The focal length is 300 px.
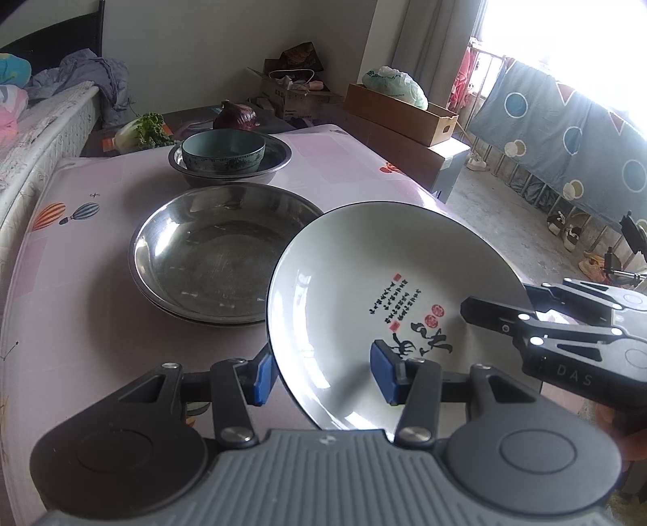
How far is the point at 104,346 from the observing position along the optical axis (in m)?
0.20

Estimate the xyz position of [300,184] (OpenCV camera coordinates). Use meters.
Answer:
(-0.037, -0.134, 0.423)

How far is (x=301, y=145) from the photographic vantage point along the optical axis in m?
0.52

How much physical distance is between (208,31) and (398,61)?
1111mm

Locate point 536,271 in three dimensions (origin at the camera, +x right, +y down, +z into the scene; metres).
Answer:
(1.091, -0.027, 1.292)

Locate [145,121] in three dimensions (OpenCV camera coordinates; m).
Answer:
(-0.380, -0.326, 0.488)

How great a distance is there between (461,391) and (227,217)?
29.7 centimetres

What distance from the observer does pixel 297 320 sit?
0.522ft

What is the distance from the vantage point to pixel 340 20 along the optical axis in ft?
4.11

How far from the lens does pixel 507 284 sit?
0.622ft

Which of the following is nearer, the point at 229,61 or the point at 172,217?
the point at 172,217

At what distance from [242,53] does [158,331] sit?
1.89 metres

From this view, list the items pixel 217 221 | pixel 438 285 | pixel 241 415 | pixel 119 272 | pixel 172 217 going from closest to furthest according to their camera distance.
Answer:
pixel 241 415, pixel 438 285, pixel 119 272, pixel 172 217, pixel 217 221

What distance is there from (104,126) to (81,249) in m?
1.52

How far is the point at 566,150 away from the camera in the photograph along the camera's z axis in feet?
4.96

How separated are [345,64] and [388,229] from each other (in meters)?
1.62

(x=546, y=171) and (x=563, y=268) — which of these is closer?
(x=563, y=268)

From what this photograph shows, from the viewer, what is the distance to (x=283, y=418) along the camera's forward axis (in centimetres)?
19.7

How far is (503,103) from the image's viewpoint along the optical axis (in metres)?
1.79

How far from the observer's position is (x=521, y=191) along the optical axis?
1996 mm

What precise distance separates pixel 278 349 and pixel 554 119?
246.5cm

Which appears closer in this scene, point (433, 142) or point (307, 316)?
point (307, 316)

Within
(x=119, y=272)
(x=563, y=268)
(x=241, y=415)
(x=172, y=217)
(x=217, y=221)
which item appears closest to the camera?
(x=241, y=415)
